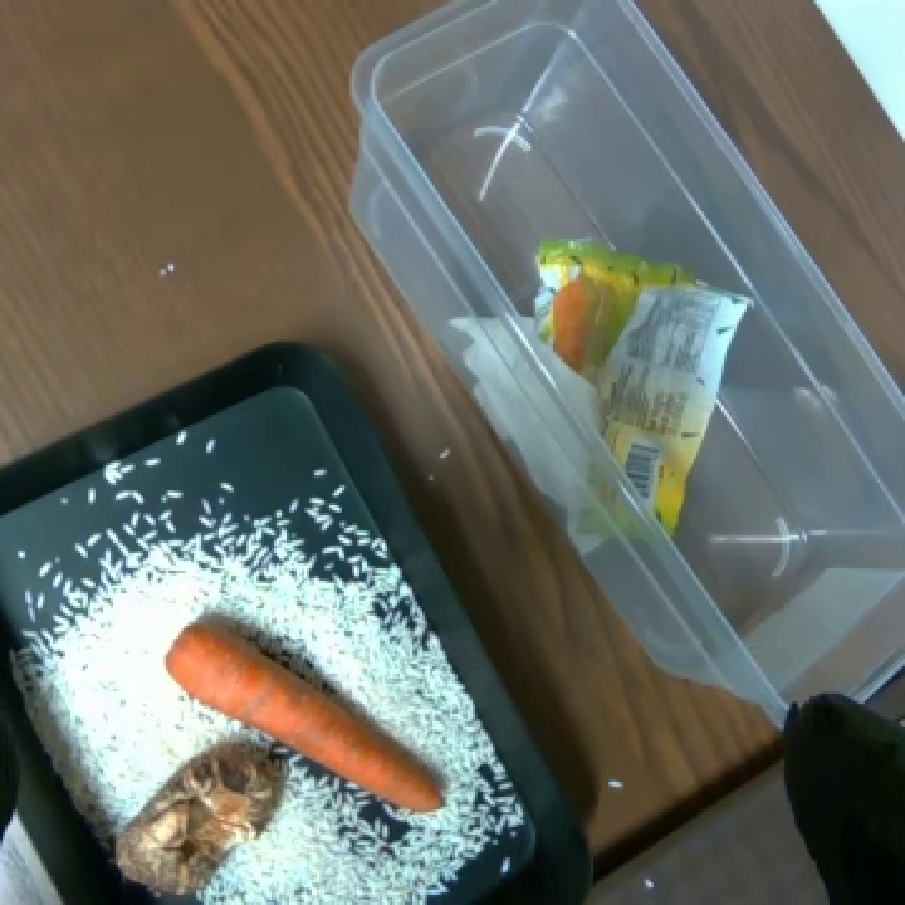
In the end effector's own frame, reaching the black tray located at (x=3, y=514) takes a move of 17.0 cm left, 10.3 cm down and 22.9 cm forward.
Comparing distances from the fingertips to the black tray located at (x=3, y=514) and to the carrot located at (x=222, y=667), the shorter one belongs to the carrot.
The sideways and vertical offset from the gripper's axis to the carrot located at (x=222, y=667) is 7.3 cm left and 15.2 cm down.
